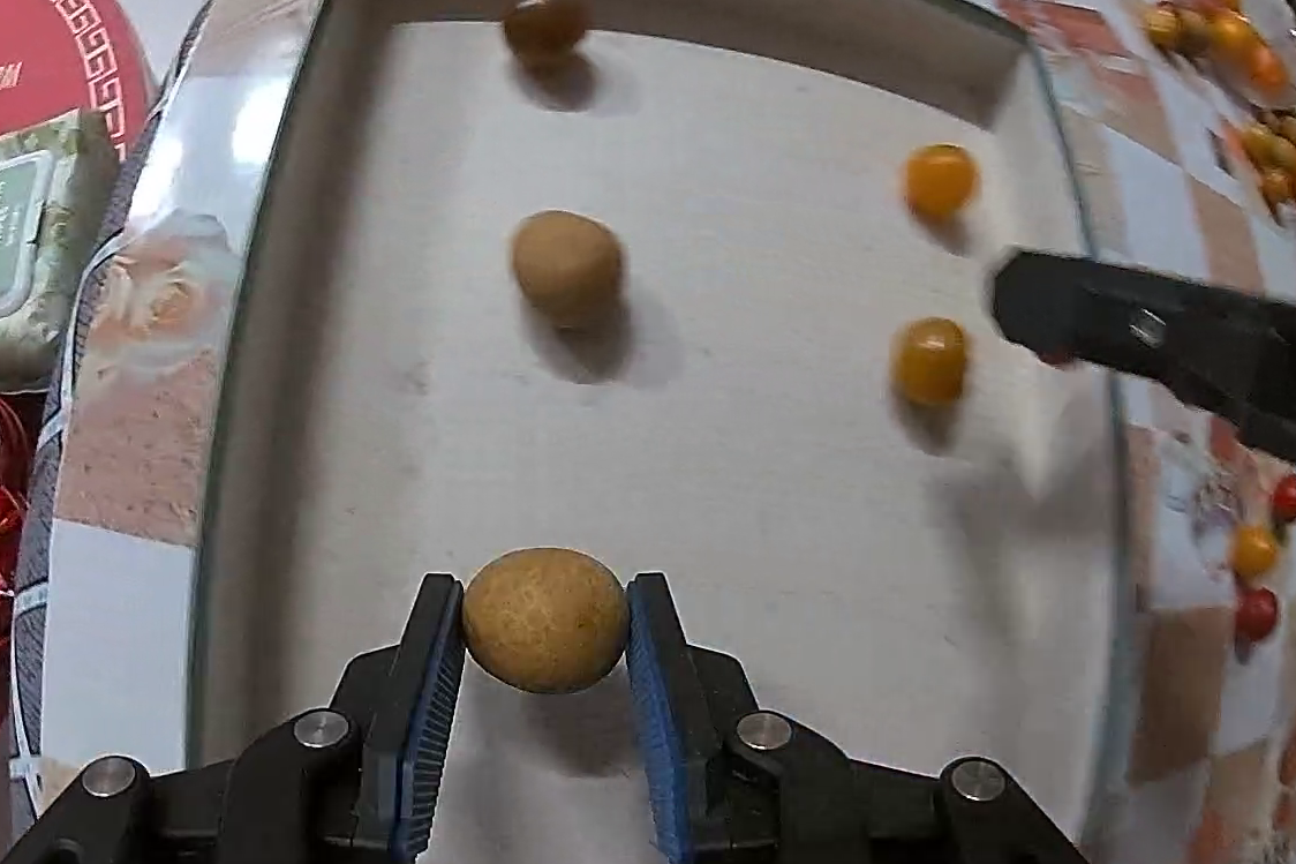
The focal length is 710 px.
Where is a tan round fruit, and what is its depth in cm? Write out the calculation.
Pixel: (541, 615)
Endpoints: (462, 620), (627, 620)
Span in the image = 627 − 462 = 165 px
Real span ≈ 2.6 cm
Depth = focal length × real span / span in the image = 710 × 2.6 / 165 = 11.2 cm
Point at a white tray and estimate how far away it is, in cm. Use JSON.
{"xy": [913, 590], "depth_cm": 15.8}
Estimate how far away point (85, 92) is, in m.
0.375
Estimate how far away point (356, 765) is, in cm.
7.8
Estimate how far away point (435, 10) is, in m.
0.180
